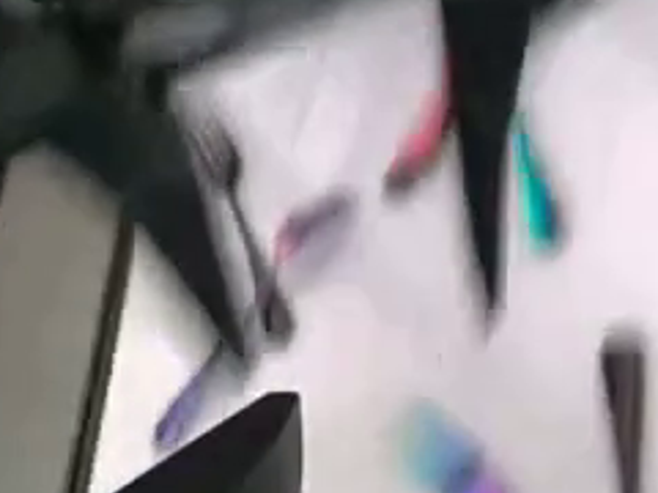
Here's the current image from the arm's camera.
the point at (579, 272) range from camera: 40.9 cm
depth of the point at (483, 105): 16.7 cm
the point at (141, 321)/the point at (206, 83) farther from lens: The point at (206, 83)
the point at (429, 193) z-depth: 49.3 cm
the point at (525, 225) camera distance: 44.2 cm
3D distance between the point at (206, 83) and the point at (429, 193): 26.4 cm
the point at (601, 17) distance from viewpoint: 48.6 cm
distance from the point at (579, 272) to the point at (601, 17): 16.3 cm
